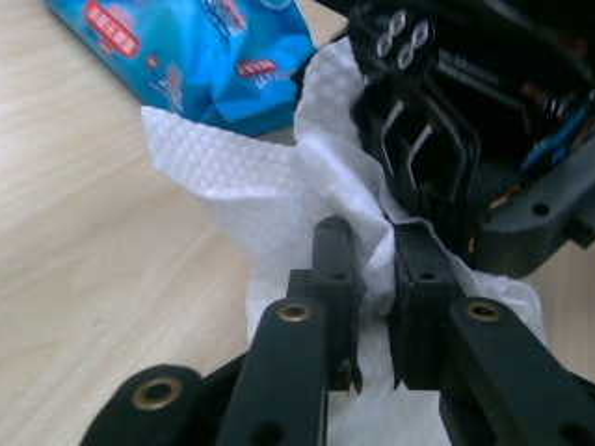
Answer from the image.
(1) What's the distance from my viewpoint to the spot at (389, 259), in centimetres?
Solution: The depth is 9.0 cm.
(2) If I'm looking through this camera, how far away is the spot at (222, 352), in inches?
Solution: Close to 6.6 in.
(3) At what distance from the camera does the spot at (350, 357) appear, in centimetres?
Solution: 7.9 cm, roughly.
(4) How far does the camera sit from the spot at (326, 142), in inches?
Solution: About 4.0 in from the camera.
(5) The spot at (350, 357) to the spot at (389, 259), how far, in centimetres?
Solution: That's roughly 2.4 cm.
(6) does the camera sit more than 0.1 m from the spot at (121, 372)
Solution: Yes
